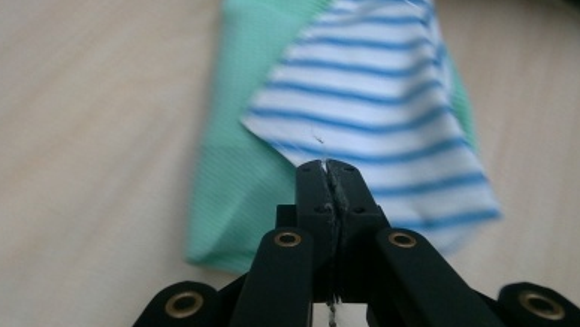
Prompt: I need to know: is the spot at (334, 296) nearer the camera than the striped cloth at (368, 100) is?
A) Yes B) No
Response: A

Prompt: I want the one farther from the camera, the spot at (172, 76) or the spot at (41, 214).
A) the spot at (172, 76) B) the spot at (41, 214)
Response: A

Prompt: How far off is the spot at (488, 18) from whoever took this picture?
A) 22.6 in B) 13.8 in C) 8.4 in
Response: C

Prompt: Looking at this photo, what's the depth of the spot at (78, 317)?
A) 4.7 in B) 2.7 in C) 1.5 in
Response: A

Prompt: Work out how far the spot at (48, 156) is from the camera's viewpoint.
A) 5.6 in B) 13.3 in C) 8.7 in D) 3.7 in
Response: A

